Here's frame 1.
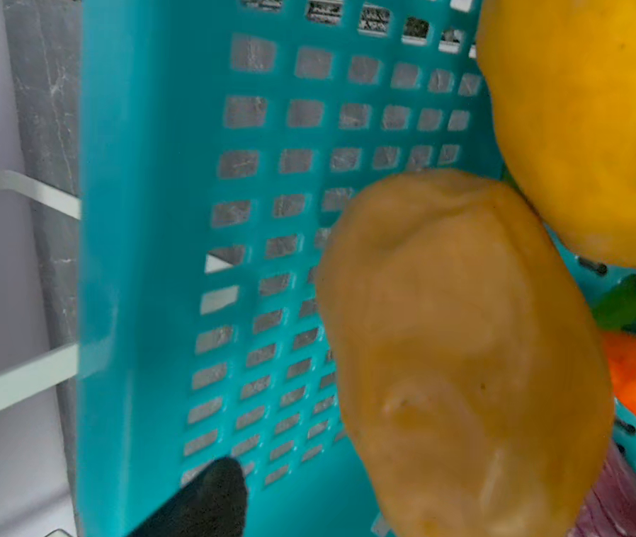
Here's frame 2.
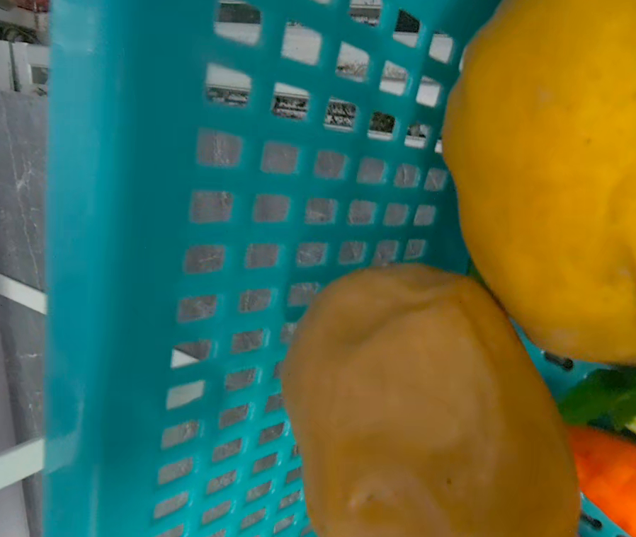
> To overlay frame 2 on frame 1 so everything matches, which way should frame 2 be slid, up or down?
up
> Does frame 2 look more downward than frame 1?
no
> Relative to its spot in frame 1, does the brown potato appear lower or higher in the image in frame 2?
lower
